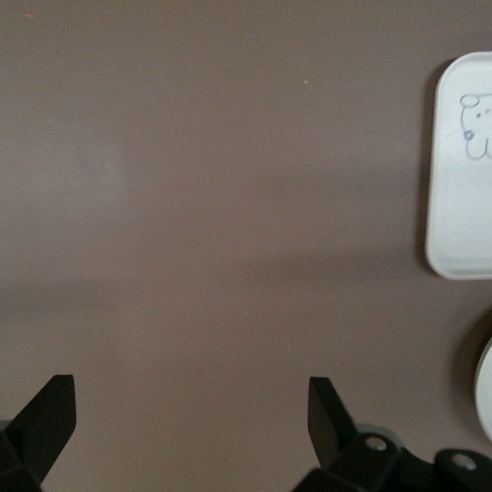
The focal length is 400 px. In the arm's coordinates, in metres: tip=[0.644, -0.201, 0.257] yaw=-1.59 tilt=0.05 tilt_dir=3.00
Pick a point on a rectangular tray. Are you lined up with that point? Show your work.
Rectangular tray: pixel (485, 181)
Going straight down, the gripper lands at: (208, 275)
Offset right in the image ≈ 0.282 m
Offset up in the image ≈ 0.091 m
Image right, in the arm's axes = (cos(yaw), sin(yaw)) = (cos(-1.59), sin(-1.59)) = (-0.019, -1.000)
Image up, in the arm's axes = (-sin(yaw), cos(yaw)) = (1.000, -0.019)
Move = offset right × image right + offset up × image up = 0.282 × (-0.019, -1.000) + 0.091 × (1.000, -0.019) = (0.086, -0.284) m
New position = tip + move = (0.644, -0.201) + (0.086, -0.284) = (0.730, -0.485) m
Length of the move = √(0.086² + (-0.284)²) = 0.297 m
Lined up (within 0.02 m)? 0.297 ≥ 0.02, so no
